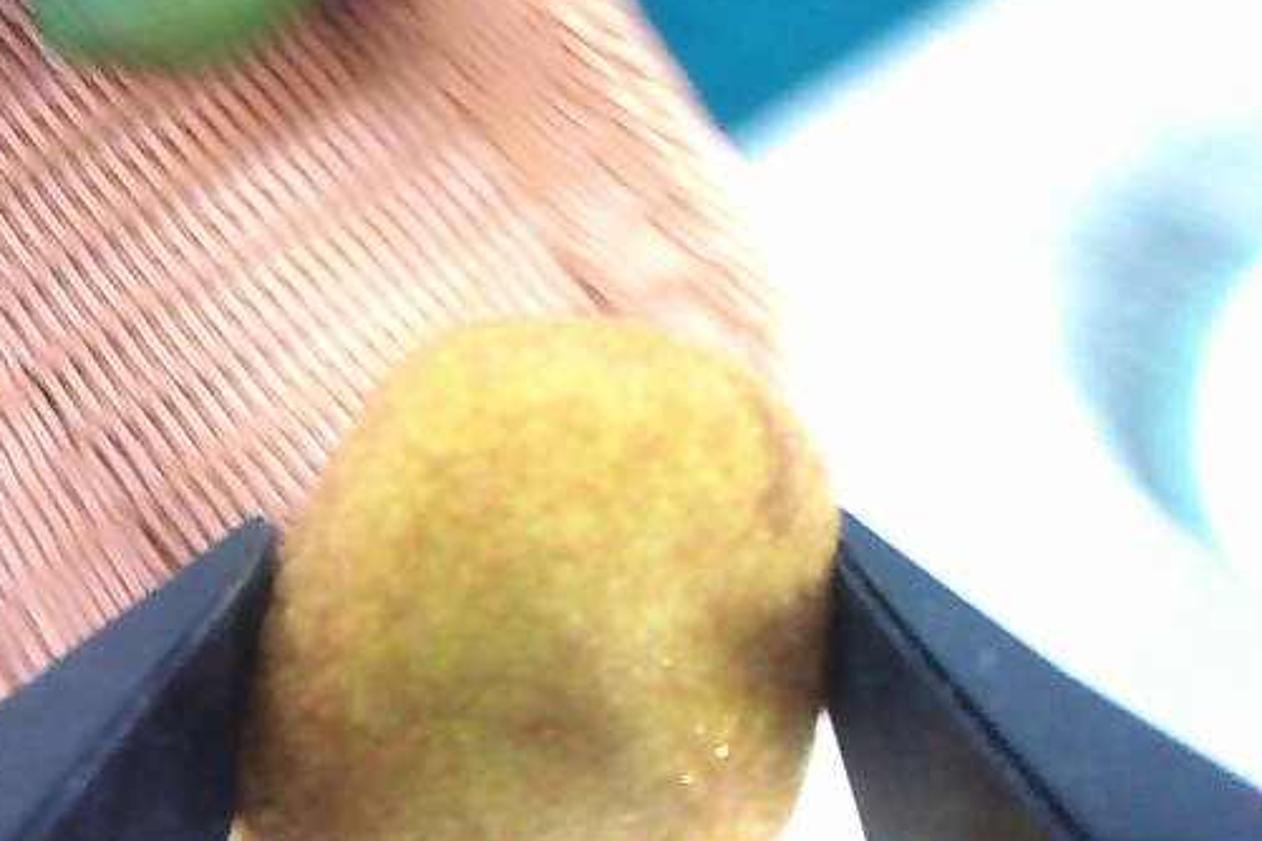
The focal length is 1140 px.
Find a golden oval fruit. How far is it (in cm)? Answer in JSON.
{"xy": [542, 610], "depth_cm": 9.2}
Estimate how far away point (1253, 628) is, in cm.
31.8
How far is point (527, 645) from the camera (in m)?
0.091
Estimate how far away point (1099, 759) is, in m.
0.075
